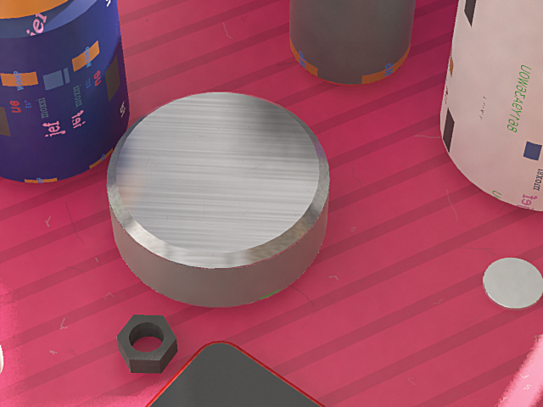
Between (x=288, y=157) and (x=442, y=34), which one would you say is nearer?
(x=288, y=157)

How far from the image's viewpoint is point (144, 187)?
51.5 centimetres

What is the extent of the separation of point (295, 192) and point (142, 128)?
0.07m

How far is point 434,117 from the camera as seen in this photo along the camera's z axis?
582 millimetres

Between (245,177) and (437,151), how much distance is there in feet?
0.31

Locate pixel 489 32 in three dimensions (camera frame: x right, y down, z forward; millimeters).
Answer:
(78, -61, 490)

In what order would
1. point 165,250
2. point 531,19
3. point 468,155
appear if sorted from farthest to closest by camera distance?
1. point 468,155
2. point 165,250
3. point 531,19

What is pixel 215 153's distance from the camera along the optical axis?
0.53m

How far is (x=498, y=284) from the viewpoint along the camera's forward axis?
20.85 inches

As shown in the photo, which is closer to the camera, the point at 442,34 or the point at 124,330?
the point at 124,330

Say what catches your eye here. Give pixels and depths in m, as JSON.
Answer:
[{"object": "nut", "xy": [142, 330], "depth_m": 0.513}]

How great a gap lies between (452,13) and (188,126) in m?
0.15

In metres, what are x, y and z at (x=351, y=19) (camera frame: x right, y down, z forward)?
(0.032, -0.074, 0.554)

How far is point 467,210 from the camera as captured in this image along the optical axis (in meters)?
0.55

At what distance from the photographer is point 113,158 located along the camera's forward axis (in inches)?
20.74

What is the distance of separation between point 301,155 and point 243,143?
0.02m

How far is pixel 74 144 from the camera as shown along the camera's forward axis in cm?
54.0

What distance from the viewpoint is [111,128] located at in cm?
55.2
